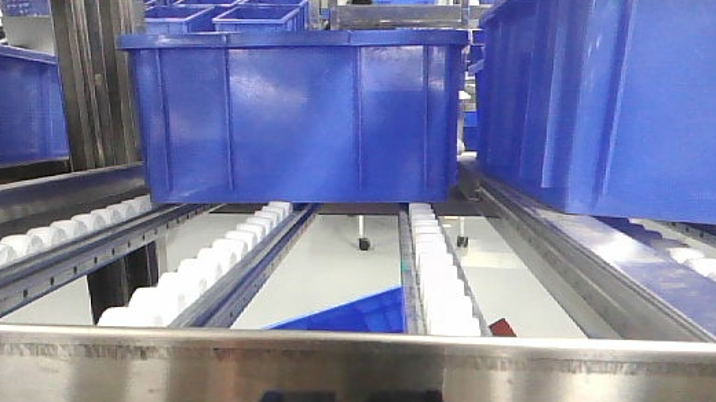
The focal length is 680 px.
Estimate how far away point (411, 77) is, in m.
0.600
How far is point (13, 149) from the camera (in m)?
1.004
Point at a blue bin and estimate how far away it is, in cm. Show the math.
Location: (339, 116)
Opposite edges: (141, 120), (457, 114)
Span in the image = √((457 - 141)² + (120 - 114)²) = 316 px
True span ≈ 31.8 cm
Depth = focal length · true span / span in the image = 680 · 31.8 / 316 = 68.4 cm
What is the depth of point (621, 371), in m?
0.199
